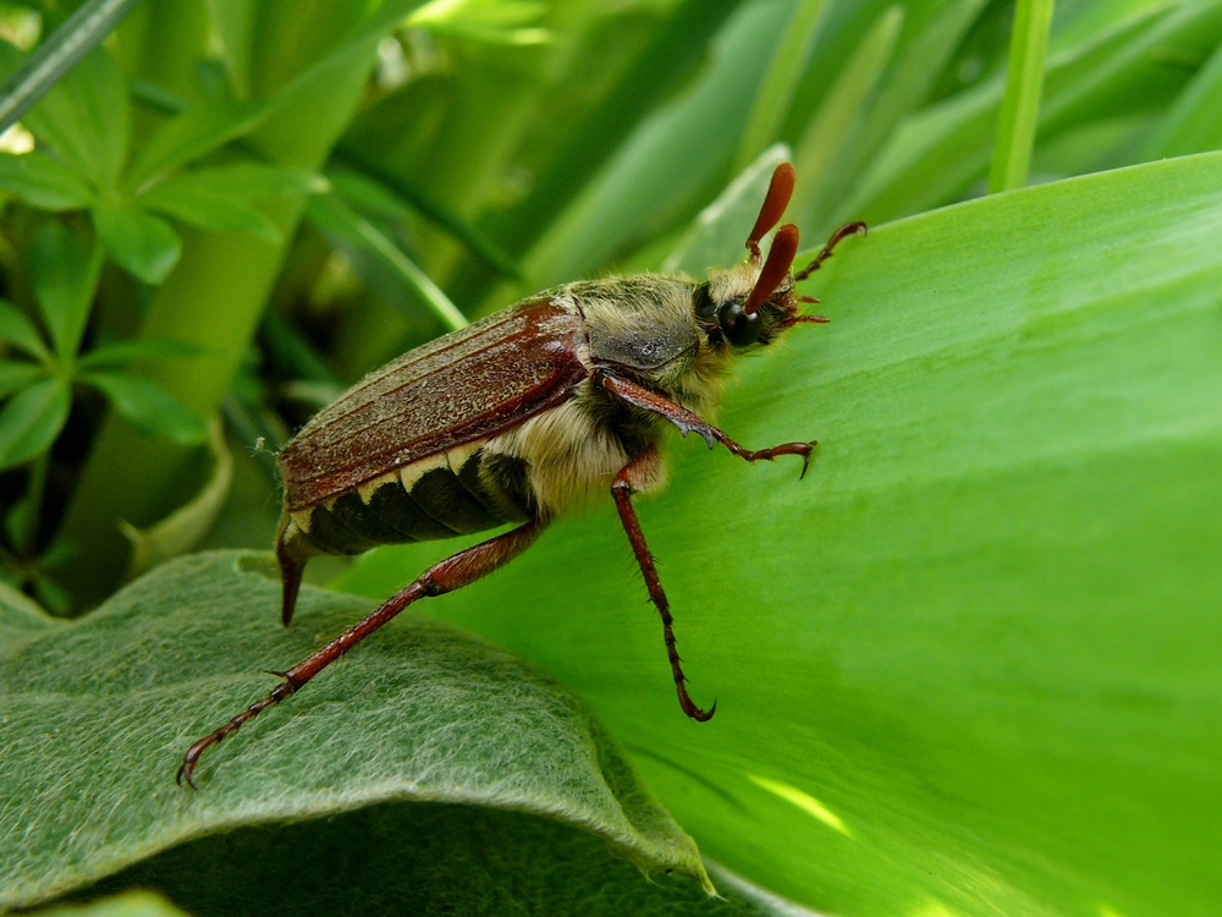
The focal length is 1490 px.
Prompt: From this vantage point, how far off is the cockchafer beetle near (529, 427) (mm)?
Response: Roughly 68 mm from the viewpoint.

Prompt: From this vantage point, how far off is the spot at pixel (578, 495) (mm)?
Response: Roughly 66 mm from the viewpoint.

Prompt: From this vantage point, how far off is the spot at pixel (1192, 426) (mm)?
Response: Roughly 43 mm from the viewpoint.

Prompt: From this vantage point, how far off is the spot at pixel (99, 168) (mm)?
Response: Roughly 69 mm from the viewpoint.

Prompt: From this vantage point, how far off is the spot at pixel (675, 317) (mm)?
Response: Roughly 71 mm from the viewpoint.

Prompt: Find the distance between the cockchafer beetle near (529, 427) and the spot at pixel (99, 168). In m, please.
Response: Straight line: 0.023 m.

